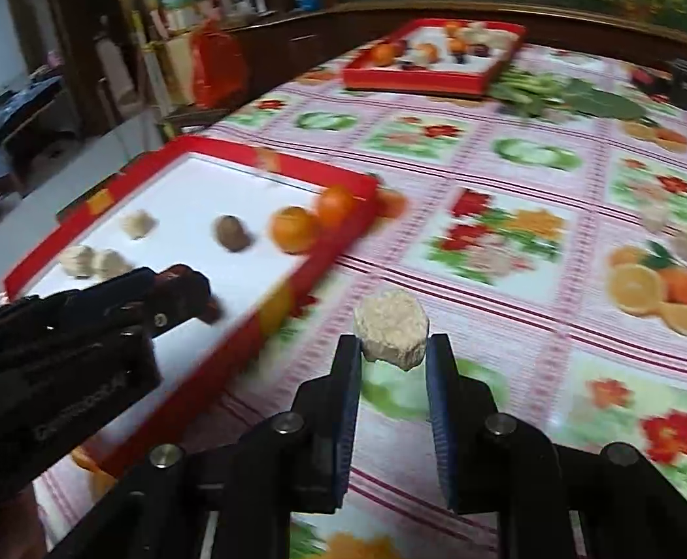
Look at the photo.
please estimate depth for pixel (255, 211)
No need to be exact. Reply in plain English.
=> Somewhere near 31 centimetres.
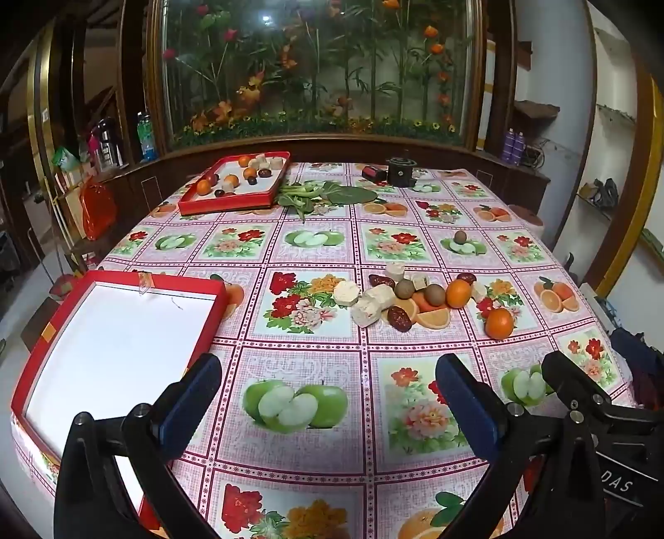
please estimate depth for pixel (281, 93)
No need to be exact. Reply in plain English.
=> Somewhere near 99 centimetres.
